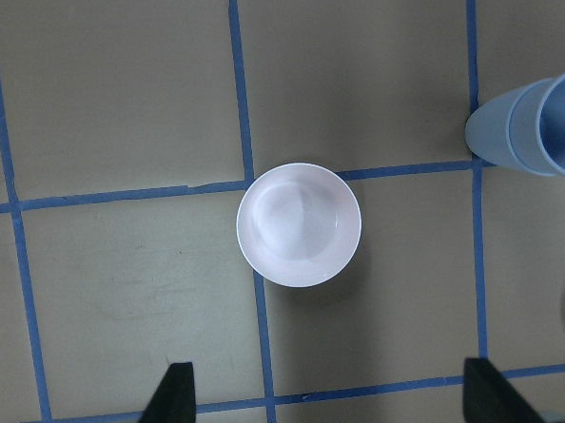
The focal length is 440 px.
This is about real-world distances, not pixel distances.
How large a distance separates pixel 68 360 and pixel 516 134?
1.603 feet

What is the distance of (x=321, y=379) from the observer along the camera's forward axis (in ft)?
1.591

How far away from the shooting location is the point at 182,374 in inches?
5.37

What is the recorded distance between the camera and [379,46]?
0.448 meters

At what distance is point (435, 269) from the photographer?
0.475m

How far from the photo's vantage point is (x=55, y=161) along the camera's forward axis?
45.2 cm

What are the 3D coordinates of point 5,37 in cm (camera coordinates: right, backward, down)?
(-27.3, -43.8, -17.2)

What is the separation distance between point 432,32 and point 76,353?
0.501 metres

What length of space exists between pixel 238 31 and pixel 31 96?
0.216 m

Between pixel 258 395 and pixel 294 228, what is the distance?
0.624 feet

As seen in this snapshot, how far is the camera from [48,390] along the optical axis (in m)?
0.478

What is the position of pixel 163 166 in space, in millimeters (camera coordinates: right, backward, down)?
(-122, -456, -46)

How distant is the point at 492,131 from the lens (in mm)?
392

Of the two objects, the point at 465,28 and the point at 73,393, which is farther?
the point at 73,393

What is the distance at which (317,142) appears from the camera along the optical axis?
0.457 metres

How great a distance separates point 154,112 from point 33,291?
0.741 feet

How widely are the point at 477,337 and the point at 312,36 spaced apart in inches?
14.58

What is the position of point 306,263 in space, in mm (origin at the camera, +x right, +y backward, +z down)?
(26, -464, 55)

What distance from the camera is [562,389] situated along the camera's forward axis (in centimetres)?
49.5

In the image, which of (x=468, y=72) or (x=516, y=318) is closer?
(x=468, y=72)
